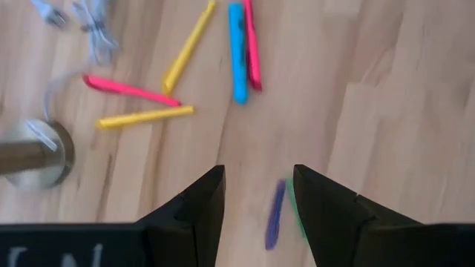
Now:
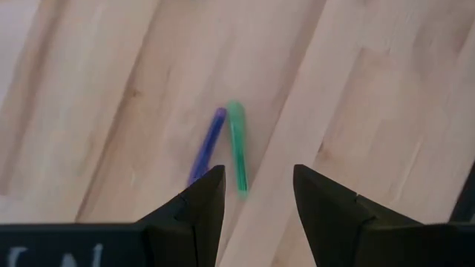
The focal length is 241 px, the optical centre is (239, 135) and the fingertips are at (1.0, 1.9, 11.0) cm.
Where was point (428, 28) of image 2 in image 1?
[435, 91]
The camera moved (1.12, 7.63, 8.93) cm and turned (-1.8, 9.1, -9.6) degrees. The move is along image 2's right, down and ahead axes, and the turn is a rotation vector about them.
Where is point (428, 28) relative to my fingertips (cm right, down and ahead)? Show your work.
In image 1: (435, 91)
Lens distortion: small
Without the rotation = (435, 91) rotated by (1.8, -9.1, 9.6) degrees = (383, 115)
Shift in y = 115 - 28 = 87 px
Pixels from centre = 115 - 135 = -20 px
Depth = (focal length * move down - pixels from centre * move ahead) / shift = (241 * 7.63 - (-20) * 8.93) / 87 = (1838.83 - (-178.6)) / 87 = 2017.43 / 87 = 23.2 cm
Right of the camera: about 18.5 cm
Down from the camera: about -10.5 cm
Offset = (right, down, depth) - fingertips = (18.5, -10.5, 23.2) - (1.0, 1.9, 11.0) = (17.5, -12.4, 12.2) cm
Between the fingers? no
